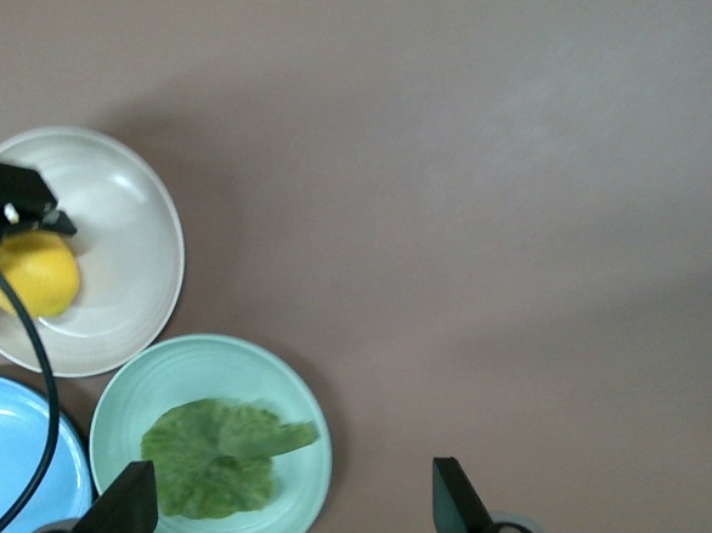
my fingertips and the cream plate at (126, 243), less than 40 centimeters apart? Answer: yep
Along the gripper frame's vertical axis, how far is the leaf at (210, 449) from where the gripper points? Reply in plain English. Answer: The TCP, moving up or down in gripper coordinates to center on the leaf at (210, 449), needs to go 9.0 centimeters down.
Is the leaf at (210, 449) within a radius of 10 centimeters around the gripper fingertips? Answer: nope
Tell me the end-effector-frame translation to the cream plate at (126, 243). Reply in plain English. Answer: Go 14.9 centimeters to the left, 7.5 centimeters up and 22.9 centimeters forward.
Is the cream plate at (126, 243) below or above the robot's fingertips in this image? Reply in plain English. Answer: In the image, the cream plate at (126, 243) is above the robot's fingertips.
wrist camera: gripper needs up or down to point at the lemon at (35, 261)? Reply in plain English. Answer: Go up.
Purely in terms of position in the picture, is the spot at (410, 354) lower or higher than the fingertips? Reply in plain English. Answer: In the picture, the spot at (410, 354) appears higher than the fingertips.
